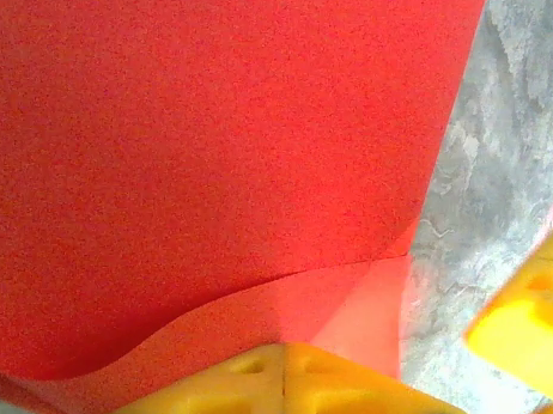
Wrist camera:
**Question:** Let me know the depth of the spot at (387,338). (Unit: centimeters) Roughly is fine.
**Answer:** 13 centimeters

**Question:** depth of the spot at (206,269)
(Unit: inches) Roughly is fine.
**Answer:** 3 inches

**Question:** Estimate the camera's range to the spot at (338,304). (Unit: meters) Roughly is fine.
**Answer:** 0.10 meters

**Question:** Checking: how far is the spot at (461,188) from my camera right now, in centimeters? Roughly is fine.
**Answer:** 14 centimeters

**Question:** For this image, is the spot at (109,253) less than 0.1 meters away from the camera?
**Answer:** Yep

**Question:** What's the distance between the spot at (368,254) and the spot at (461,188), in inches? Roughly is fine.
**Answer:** 2 inches

